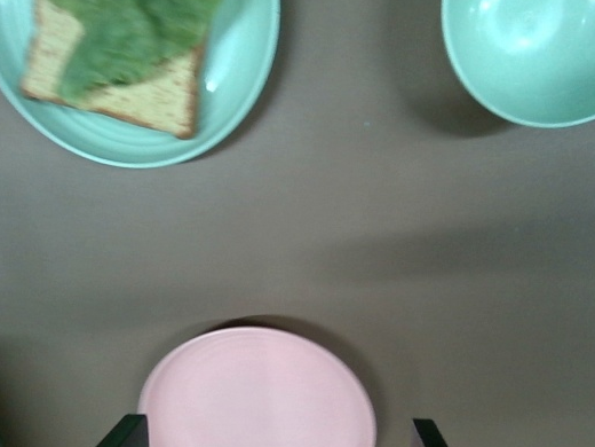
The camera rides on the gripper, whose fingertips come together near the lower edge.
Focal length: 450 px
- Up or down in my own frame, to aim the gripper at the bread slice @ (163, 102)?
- up
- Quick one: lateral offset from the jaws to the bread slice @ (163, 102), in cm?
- left by 8.5 cm
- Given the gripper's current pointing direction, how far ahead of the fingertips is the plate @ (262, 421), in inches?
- about 8.8 in
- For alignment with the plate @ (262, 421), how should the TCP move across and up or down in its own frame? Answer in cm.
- left by 3.1 cm, down by 8.9 cm
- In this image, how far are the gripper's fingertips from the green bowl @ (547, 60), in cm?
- about 28.5 cm
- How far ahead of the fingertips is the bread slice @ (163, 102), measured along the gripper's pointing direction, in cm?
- about 14.1 cm
